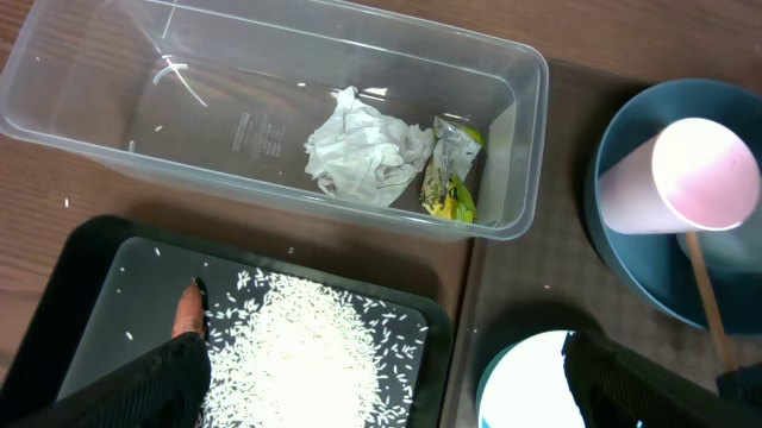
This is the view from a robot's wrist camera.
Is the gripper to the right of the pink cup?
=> nope
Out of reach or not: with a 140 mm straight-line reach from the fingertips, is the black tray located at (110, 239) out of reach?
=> yep
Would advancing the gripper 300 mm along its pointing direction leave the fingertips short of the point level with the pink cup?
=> nope
